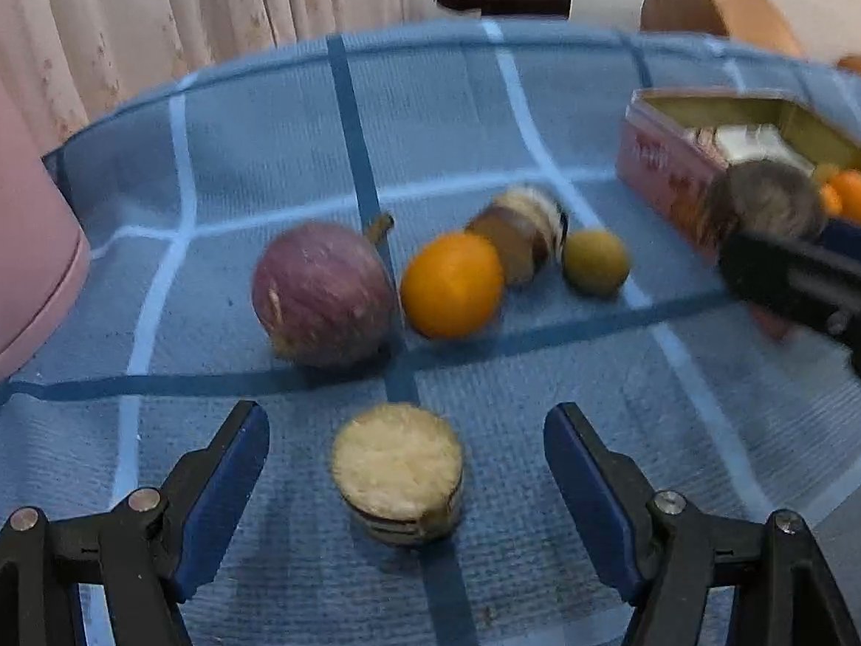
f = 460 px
Q1. Suppose each object is pasted where the other one was. Is the orange at (x=454, y=284) now to the right or left of the small green fruit at (x=597, y=261)?
A1. Right.

Q2. If the orange at (x=454, y=284) is dragged toward the small green fruit at (x=597, y=261), which side of the orange at (x=454, y=284) trails, left or right?
A2. Left.

